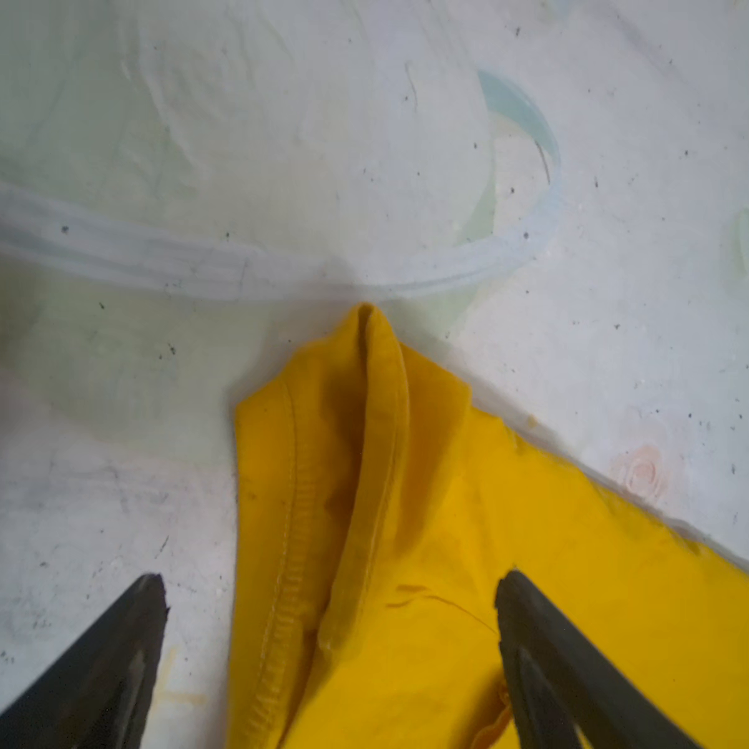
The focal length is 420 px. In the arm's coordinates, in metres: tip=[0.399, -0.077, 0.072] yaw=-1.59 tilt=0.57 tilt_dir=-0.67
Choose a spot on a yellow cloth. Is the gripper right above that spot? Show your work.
Yellow cloth: pixel (400, 497)
Where the gripper would land: (275, 521)
Error right in the image ≈ 0.031 m
Error up in the image ≈ 0.013 m
Image right, in the arm's axes = (cos(yaw), sin(yaw)) = (cos(-1.59), sin(-1.59)) = (-0.019, -1.000)
Image up, in the arm's axes = (-sin(yaw), cos(yaw)) = (1.000, -0.019)
Move = error right × image right + error up × image up = 0.031 × (-0.019, -1.000) + 0.013 × (1.000, -0.019) = (0.012, -0.031) m
New position = tip + move = (0.399, -0.077) + (0.012, -0.031) = (0.411, -0.108) m
Distance to move = √(0.012² + (-0.031)²) = 0.033 m
Lined up (within 0.02 m)? 0.033 ≥ 0.02, so no
